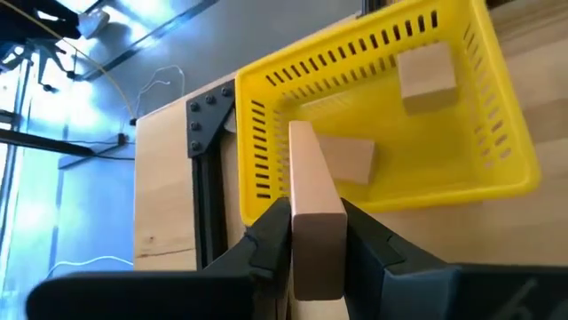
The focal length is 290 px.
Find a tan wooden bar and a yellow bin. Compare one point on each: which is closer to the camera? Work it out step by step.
Tan wooden bar: at (305, 178), depth ~ 9.8 cm
Yellow bin: at (497, 133), depth ~ 14.2 cm
Compare the depths: 9.8 < 14.2
Closer: tan wooden bar
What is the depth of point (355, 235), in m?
0.075
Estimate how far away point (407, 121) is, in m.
0.196
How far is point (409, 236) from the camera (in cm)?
18.2
